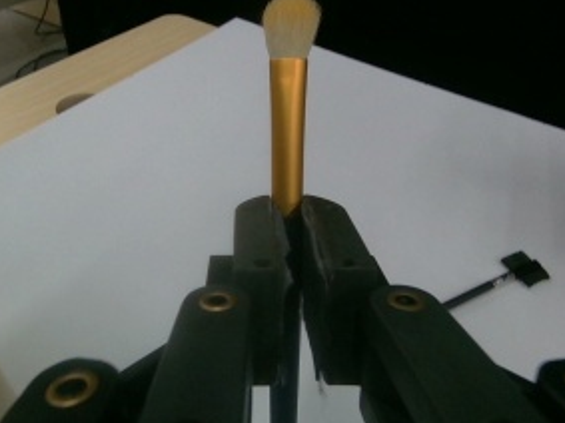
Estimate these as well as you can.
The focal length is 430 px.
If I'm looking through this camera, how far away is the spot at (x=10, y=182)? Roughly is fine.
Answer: About 286 mm
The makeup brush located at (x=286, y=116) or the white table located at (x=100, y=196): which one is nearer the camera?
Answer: The makeup brush
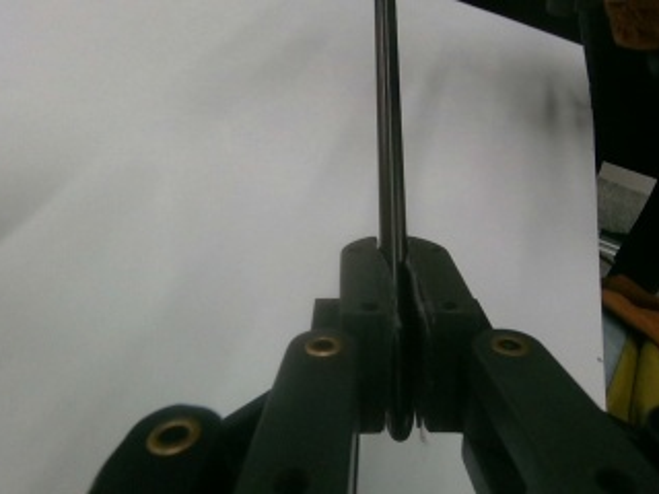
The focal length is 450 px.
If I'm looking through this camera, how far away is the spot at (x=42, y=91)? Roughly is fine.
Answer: About 270 mm
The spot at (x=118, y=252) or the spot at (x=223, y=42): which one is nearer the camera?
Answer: The spot at (x=118, y=252)
